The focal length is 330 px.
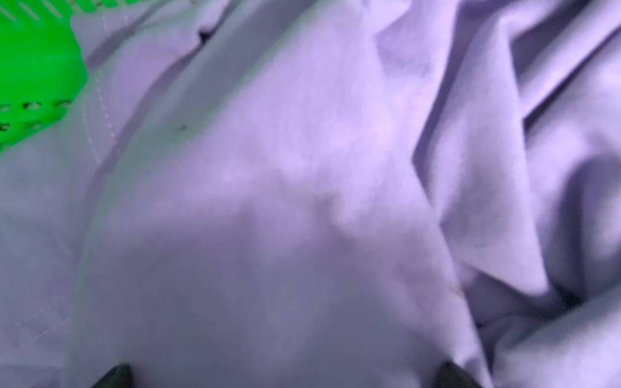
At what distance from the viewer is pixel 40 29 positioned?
100 millimetres

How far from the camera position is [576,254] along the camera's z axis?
0.301 ft

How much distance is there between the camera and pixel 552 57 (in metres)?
0.08

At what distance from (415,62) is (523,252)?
0.05 m

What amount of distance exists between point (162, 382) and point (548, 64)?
11.6 centimetres

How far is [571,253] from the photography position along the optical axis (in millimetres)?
92

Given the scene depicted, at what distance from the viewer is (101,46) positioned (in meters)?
0.09

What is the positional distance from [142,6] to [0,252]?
90 millimetres

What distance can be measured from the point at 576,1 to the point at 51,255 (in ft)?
0.53

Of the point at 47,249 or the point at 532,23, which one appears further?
the point at 47,249

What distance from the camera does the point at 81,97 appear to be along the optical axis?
0.09 m

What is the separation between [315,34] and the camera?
6.9 centimetres

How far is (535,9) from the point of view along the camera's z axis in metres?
0.08

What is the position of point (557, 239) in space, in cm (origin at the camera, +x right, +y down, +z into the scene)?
(6.4, 1.1, 9.2)

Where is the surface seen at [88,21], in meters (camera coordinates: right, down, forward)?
(-0.067, -0.048, 0.093)

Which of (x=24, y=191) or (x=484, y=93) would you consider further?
(x=24, y=191)
